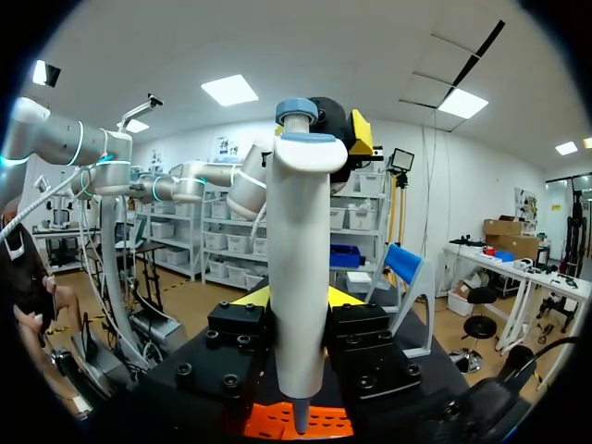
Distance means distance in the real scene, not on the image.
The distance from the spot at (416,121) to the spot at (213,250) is 3.55 m.
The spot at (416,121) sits 2.37 m from the camera.
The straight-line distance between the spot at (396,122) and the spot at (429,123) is 0.58 m.
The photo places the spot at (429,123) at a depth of 2.32 m.
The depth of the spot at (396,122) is 2.52 m.
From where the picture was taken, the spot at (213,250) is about 2.43 m away.
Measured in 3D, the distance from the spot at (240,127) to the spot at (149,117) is 1.79 m.
